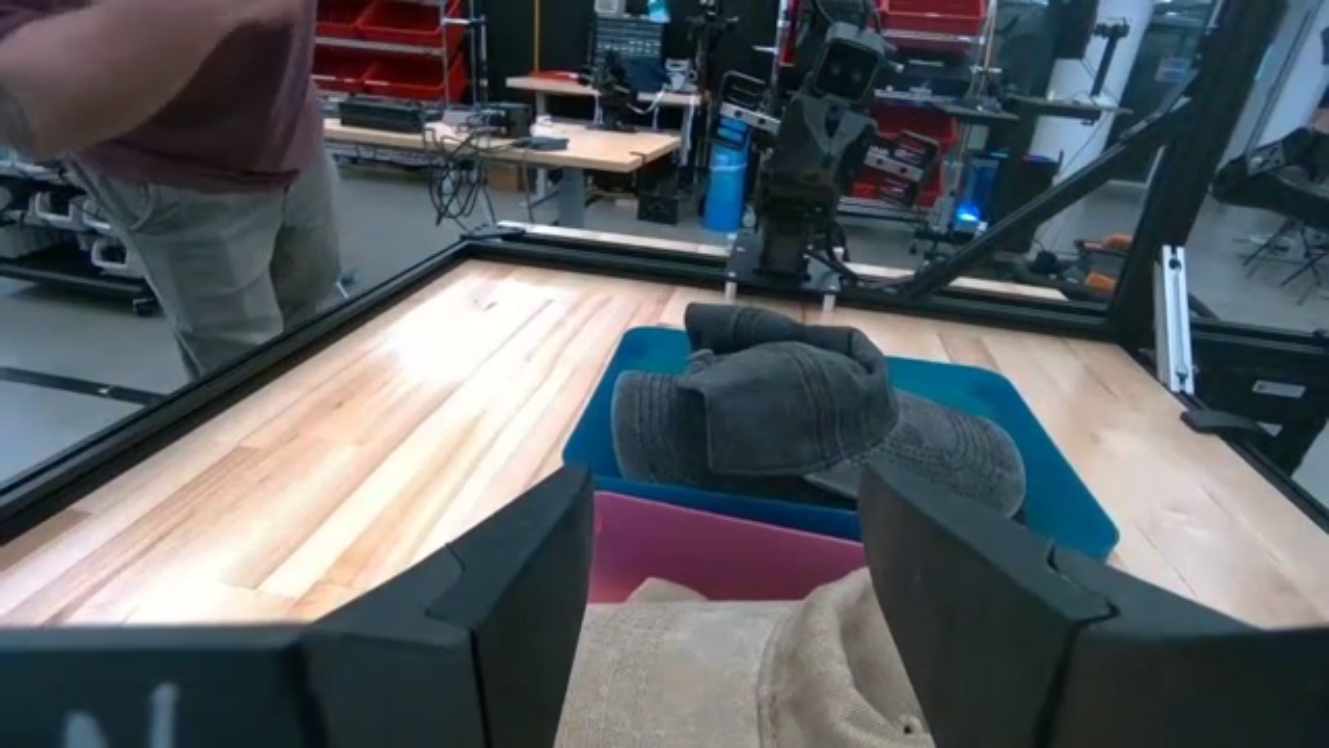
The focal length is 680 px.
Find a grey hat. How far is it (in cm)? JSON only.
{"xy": [781, 412], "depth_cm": 35.7}
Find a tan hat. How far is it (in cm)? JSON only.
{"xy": [702, 674], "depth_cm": 23.1}
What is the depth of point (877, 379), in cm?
36.3
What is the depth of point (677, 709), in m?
0.221
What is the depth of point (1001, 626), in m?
0.069
